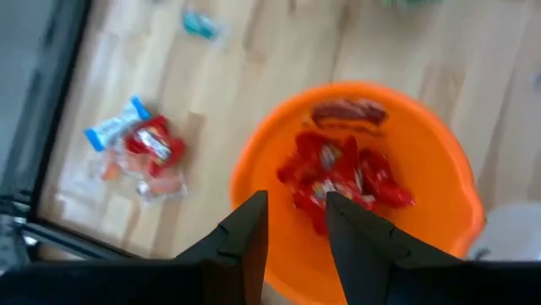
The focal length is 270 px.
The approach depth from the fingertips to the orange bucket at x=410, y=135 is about 11.1 cm.
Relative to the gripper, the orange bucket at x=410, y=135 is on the right.
